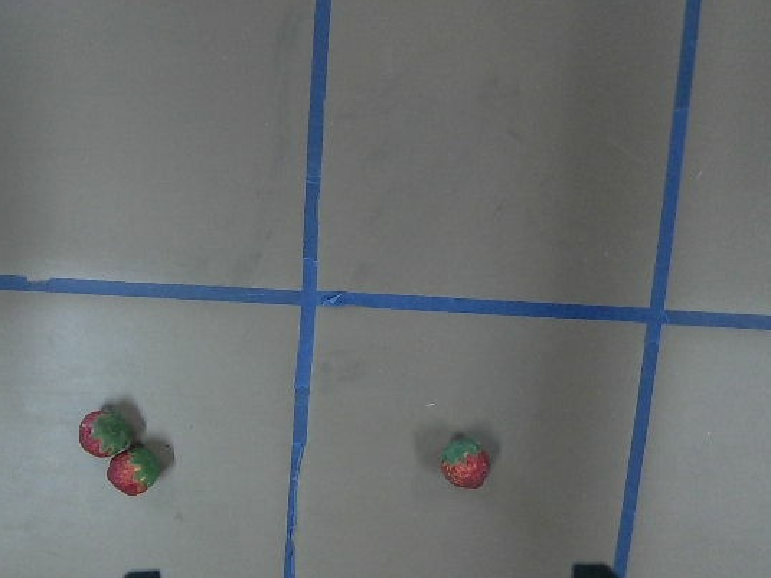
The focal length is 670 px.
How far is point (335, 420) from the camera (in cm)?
46.6
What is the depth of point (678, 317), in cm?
45.5
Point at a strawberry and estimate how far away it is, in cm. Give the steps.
Pixel: (464, 461)
Opposite edges: (444, 452), (487, 474)
Size in the image = √((487 - 444)² + (474 - 452)²) = 48 px
Actual size ≈ 3.2 cm
Depth = focal length · actual size / size in the image = 670 · 3.2 / 48 = 44.7 cm
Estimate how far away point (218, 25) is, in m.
0.42
